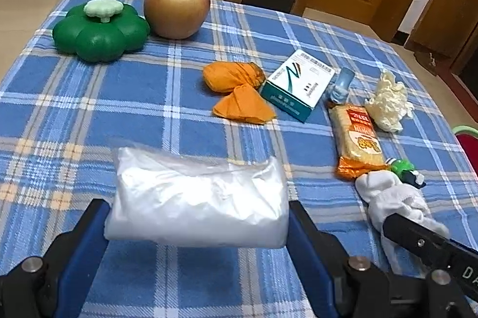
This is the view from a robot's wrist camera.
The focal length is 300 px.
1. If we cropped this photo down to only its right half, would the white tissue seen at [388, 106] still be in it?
yes
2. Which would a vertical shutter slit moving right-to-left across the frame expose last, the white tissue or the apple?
the apple
